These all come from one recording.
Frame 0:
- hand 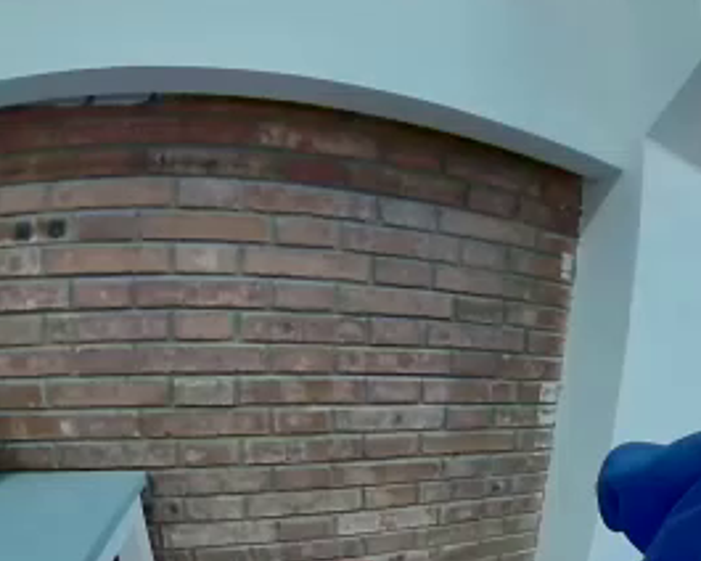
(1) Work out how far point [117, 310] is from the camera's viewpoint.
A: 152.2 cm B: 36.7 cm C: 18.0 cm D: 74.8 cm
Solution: D
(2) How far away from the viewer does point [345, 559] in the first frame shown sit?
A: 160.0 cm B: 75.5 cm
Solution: B
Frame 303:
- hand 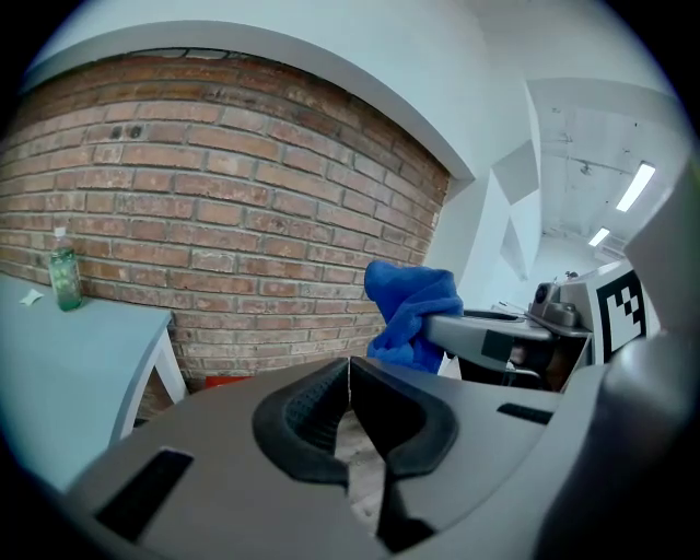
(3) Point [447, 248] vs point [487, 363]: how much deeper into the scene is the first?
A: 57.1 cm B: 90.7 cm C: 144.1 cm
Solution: A
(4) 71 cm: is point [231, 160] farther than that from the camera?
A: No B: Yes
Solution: A
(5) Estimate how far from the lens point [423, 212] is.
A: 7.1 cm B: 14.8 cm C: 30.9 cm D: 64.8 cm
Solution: D
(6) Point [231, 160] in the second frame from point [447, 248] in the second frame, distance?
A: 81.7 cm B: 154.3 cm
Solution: A
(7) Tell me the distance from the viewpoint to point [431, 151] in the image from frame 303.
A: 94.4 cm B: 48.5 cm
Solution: B
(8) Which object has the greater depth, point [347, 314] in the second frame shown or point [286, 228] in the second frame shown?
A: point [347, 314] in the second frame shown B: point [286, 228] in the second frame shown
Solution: A
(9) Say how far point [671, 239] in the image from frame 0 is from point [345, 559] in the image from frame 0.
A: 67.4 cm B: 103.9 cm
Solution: B
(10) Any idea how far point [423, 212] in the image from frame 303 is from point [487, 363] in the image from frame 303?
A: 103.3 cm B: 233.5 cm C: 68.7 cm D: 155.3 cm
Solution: C
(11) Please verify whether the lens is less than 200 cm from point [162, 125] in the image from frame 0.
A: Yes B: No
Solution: A
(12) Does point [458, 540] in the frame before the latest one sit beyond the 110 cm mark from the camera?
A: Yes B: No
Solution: B
